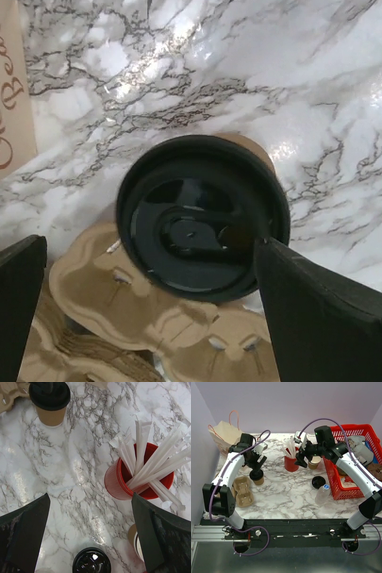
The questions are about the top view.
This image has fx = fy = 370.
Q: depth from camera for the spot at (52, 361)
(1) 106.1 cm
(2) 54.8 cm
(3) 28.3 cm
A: (3) 28.3 cm
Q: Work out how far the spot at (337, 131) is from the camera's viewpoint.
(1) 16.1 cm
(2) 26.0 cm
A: (2) 26.0 cm
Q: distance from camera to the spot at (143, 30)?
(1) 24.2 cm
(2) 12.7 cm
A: (1) 24.2 cm
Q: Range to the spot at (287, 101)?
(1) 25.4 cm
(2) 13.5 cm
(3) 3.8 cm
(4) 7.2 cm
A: (1) 25.4 cm
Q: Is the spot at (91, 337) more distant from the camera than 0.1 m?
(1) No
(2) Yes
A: (2) Yes
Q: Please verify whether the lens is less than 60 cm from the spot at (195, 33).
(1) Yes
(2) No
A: (1) Yes
